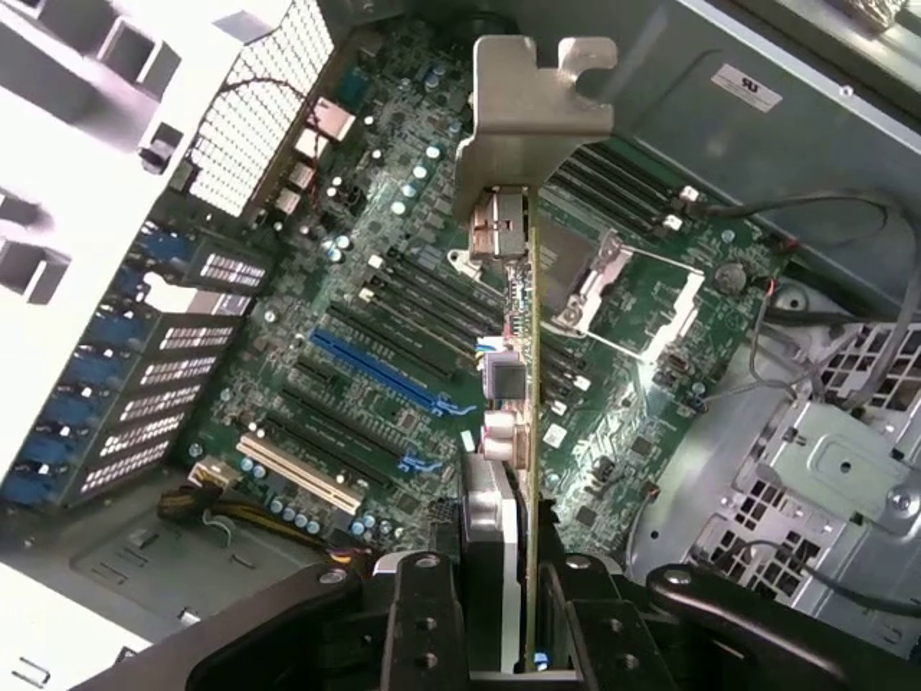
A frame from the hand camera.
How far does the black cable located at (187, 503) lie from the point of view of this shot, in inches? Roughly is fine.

12

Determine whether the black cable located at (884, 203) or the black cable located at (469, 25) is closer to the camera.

black cable located at (884, 203)

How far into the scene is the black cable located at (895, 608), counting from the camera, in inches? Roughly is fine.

12

